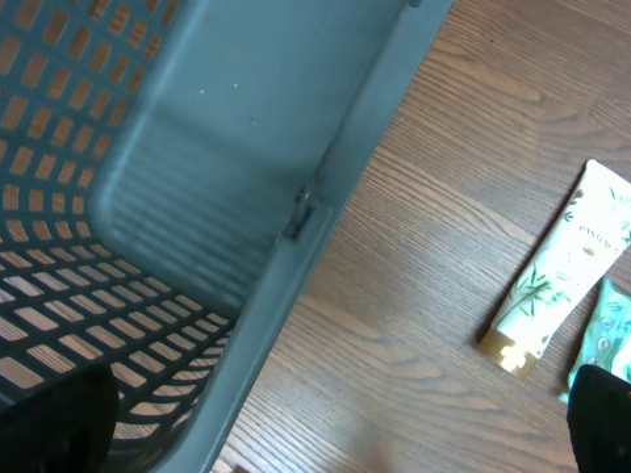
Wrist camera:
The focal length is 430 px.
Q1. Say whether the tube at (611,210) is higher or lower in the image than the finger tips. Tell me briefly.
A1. The tube at (611,210) is higher in the image.

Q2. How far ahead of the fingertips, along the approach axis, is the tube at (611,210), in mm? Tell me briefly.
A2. Approximately 292 mm.

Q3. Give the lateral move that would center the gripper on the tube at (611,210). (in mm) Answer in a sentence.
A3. My estimate is 253 mm to the right.

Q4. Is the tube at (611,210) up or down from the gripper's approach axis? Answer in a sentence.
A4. It's down.

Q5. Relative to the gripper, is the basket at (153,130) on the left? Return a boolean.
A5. true

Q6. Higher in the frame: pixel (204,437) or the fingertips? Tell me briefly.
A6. The fingertips are higher in the frame.

